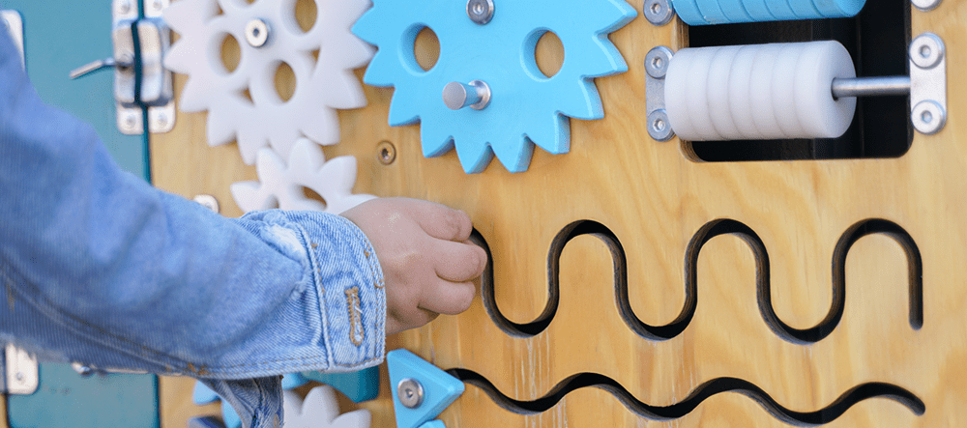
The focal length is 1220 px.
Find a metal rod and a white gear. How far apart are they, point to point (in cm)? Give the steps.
Metal rod: at (871, 86), depth: about 54.1 cm
White gear: at (300, 179), depth: about 69.1 cm
Gap across the image: about 27.9 cm
Depth gap = 69.1 - 54.1 = 15.0 cm
Distance = sqrt(gap across the image^2 + depth gap^2) = sqrt(27.9^2 + 15.0^2) = 31.7 cm
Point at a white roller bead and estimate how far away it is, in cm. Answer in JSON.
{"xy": [758, 92], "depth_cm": 55.1}
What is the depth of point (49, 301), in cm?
48.0
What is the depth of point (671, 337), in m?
0.61
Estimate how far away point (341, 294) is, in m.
0.56
